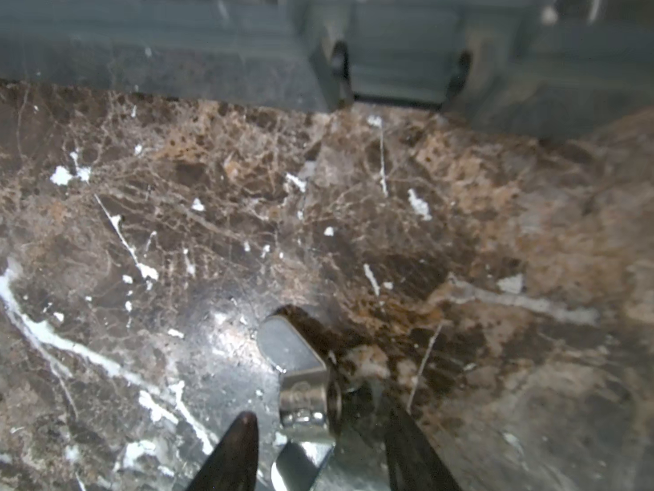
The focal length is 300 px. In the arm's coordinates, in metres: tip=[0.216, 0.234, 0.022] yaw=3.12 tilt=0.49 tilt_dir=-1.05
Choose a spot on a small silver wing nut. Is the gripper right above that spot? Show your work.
Small silver wing nut: at (305, 397)
Spot straight below the gripper: (319, 426)
Error right in the image ~ -0.003 m
Error up in the image ~ 0.010 m
Image right, in the arm's axes = (cos(yaw), sin(yaw)) = (cos(3.12), sin(3.12)) = (-1.000, 0.022)
Image up, in the arm's axes = (-sin(yaw), cos(yaw)) = (-0.022, -1.000)
Move = error right * image right + error up * image up = -0.003 * (-1.000, 0.022) + 0.010 * (-0.022, -1.000) = (0.003, -0.010) m
Target = tip + move = (0.216, 0.234) + (0.003, -0.010) = (0.219, 0.224) m
Distance to move = sqrt(0.003**2 + (-0.010)**2) = 0.010 m
Lined up (within 0.02 m)? 0.010 < 0.02, so yes
